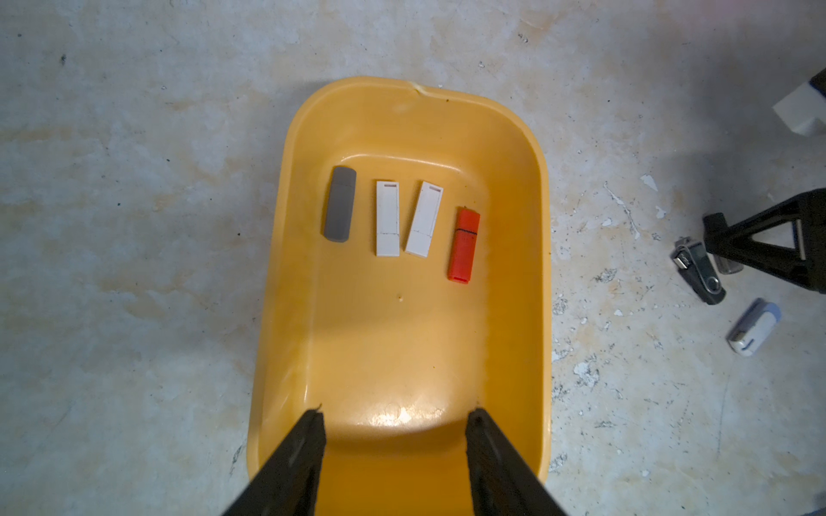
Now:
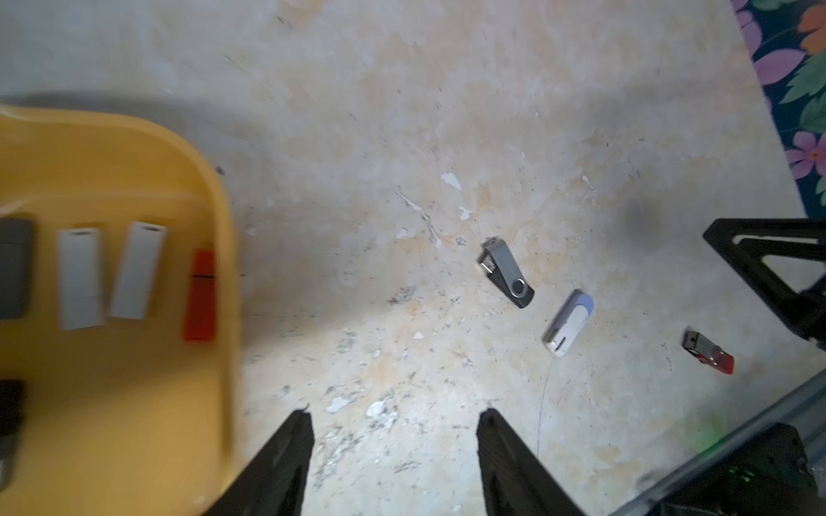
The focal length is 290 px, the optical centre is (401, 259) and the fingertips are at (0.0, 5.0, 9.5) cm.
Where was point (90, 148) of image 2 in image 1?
[435, 120]
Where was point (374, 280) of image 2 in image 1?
[583, 258]
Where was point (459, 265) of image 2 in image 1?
[654, 257]
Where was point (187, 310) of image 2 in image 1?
[450, 255]
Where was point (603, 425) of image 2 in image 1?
[782, 432]
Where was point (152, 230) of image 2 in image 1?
[434, 190]
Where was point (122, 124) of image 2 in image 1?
[479, 104]
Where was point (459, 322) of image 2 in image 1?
[652, 307]
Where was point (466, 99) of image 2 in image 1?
[664, 113]
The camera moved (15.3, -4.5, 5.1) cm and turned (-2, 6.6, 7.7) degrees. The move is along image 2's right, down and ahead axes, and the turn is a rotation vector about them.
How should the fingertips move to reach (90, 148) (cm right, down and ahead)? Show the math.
Same point in image 1: (435, 120)
Lens distortion: small
With the camera's turn undone = (435, 120) rotated by (2, -6.6, -7.7) degrees = (382, 107)
Shift in x = 382 - 90 = 292 px
Pixels from centre = 382 - 401 = -19 px
Depth = (focal length * move right - pixels from centre * move ahead) / shift = (290 * 15.3 - (-19) * 5.1) / 292 = (4437 - (-96.9)) / 292 = 4533.9 / 292 = 15.5 cm
Right of the camera ≈ -16.7 cm
Down from the camera ≈ -5.6 cm
From the fingertips = (right, down, depth) - fingertips = (-16.7, -5.6, 15.5) - (0.0, 5.0, 9.5) = (-16.7, -10.6, 6.0) cm
Would closing now pinch that exact spot? no
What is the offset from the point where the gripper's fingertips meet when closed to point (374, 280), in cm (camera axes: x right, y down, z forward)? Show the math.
Same point in image 1: (583, 258)
Lens distortion: small
With the camera's turn undone = (583, 258) rotated by (2, -6.6, -7.7) degrees = (538, 227)
Shift in x = 538 - 374 = 164 px
Pixels from centre = 538 - 401 = 137 px
Depth = (focal length * move right - pixels from centre * move ahead) / shift = (290 * 15.3 - 137 * 5.1) / 164 = (4437 - 698.7) / 164 = 3738.3 / 164 = 22.8 cm
Right of the camera = (x - centre x) * depth / focal length = (374 - 401) * 22.8 / 290 = -2.1 cm
Down from the camera = (y - centre y) * depth / focal length = (280 - 259) * 22.8 / 290 = 1.7 cm
From the fingertips = (right, down, depth) - fingertips = (-2.1, 1.7, 22.8) - (0.0, 5.0, 9.5) = (-2.1, -3.3, 13.3) cm
Would closing now pinch that exact spot? no
